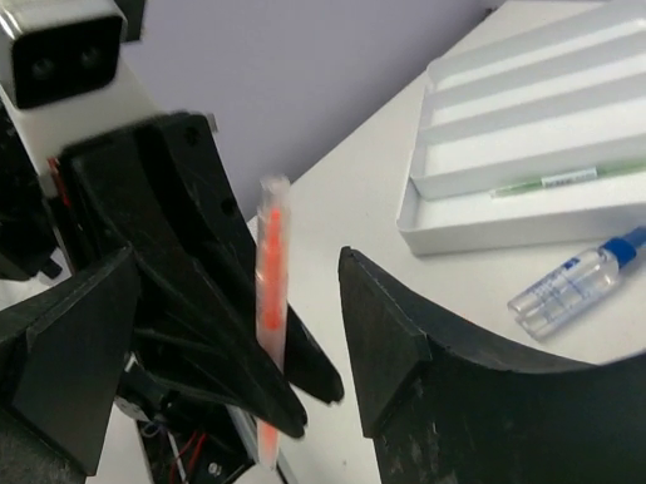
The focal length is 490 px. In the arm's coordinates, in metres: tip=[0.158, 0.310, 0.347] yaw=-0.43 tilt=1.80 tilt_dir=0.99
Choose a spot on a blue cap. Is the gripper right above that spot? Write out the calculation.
Blue cap: pixel (625, 245)
Spot straight below the gripper: (263, 291)
Error right in the image: about 0.172 m
Error up in the image: about 0.198 m
Image right, in the arm's axes = (cos(yaw), sin(yaw)) = (cos(-0.43), sin(-0.43)) = (0.909, -0.417)
Image up, in the arm's axes = (-sin(yaw), cos(yaw)) = (0.417, 0.909)
Move = error right * image right + error up * image up = 0.172 * (0.909, -0.417) + 0.198 * (0.417, 0.909) = (0.239, 0.108) m
Goal = tip + move = (0.158, 0.310) + (0.239, 0.108) = (0.397, 0.418) m
Length of the move = sqrt(0.239^2 + 0.108^2) = 0.262 m
Lined up (within 0.02 m)? 0.262 >= 0.02, so no
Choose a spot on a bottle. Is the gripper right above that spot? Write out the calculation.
Bottle: pixel (586, 278)
Spot straight below the gripper: (263, 291)
Error right in the image: about 0.132 m
Error up in the image: about 0.182 m
Image right, in the arm's axes = (cos(yaw), sin(yaw)) = (cos(-0.43), sin(-0.43)) = (0.909, -0.417)
Image up, in the arm's axes = (-sin(yaw), cos(yaw)) = (0.417, 0.909)
Move = error right * image right + error up * image up = 0.132 * (0.909, -0.417) + 0.182 * (0.417, 0.909) = (0.196, 0.110) m
Goal = tip + move = (0.158, 0.310) + (0.196, 0.110) = (0.354, 0.420) m
Length of the move = sqrt(0.196^2 + 0.110^2) = 0.225 m
Lined up (within 0.02 m)? 0.225 >= 0.02, so no
